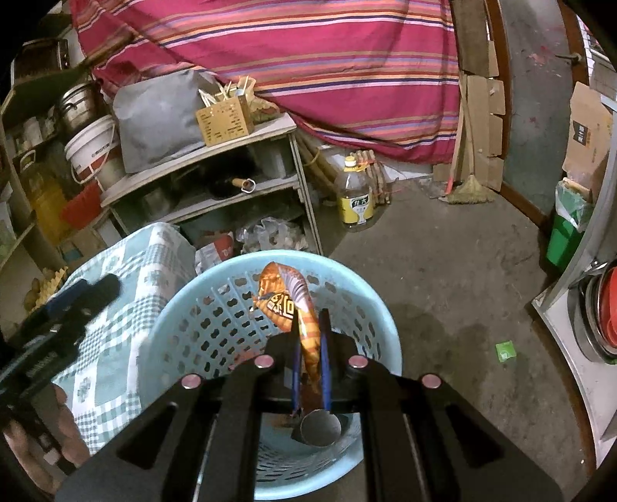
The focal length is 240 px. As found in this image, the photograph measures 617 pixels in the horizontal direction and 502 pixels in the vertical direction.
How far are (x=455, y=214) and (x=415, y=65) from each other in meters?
0.780

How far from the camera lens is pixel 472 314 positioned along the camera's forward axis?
65.4 cm

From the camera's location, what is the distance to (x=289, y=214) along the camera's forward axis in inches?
38.89

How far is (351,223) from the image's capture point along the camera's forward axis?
1.052 meters

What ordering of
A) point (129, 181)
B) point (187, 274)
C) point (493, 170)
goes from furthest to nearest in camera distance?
point (493, 170) > point (129, 181) > point (187, 274)

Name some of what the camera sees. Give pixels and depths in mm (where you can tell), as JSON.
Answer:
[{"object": "oil bottle", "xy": [355, 197], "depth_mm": 964}, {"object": "basket", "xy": [201, 321], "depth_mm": 263}, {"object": "broom", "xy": [469, 189], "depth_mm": 1069}, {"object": "green bin", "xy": [567, 236]}, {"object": "small green scrap", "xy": [506, 350]}, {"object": "orange snack wrapper", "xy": [297, 305]}]

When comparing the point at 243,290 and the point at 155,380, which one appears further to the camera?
the point at 243,290

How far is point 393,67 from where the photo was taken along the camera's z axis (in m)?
0.790

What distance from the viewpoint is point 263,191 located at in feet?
2.523

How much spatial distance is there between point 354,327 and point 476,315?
2.193 ft

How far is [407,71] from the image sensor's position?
31.60 inches

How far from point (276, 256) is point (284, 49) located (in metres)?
0.933

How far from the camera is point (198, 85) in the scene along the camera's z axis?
0.569m

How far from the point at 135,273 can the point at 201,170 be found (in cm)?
76.1

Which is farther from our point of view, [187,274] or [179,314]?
[187,274]

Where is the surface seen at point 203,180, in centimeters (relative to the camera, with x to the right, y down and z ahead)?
(-46.6, -31.8, 93.7)

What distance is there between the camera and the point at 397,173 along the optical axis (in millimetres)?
1277

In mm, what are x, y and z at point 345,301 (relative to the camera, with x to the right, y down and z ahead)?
(38, 50, 246)
